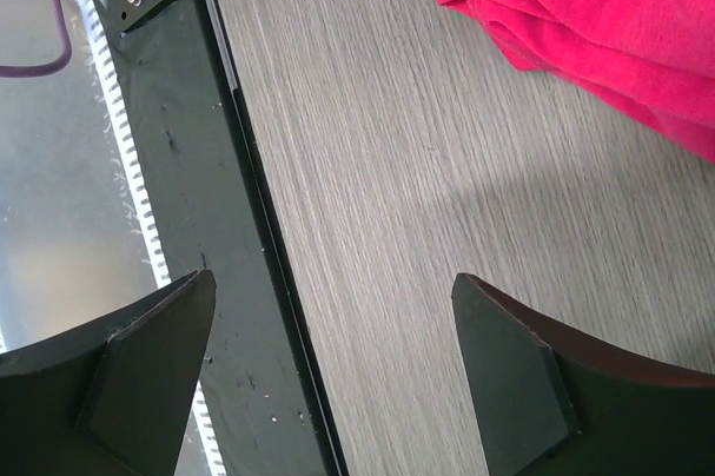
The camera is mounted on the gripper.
TCP to the cloth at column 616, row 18 along tool axis: 8.1 cm
sideways move to the cloth: 10.2 cm right
